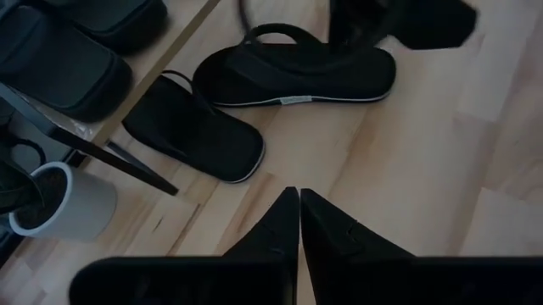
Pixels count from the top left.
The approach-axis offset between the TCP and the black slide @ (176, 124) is 11 in.
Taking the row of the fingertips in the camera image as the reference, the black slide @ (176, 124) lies above it.
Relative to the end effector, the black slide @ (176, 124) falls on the left.
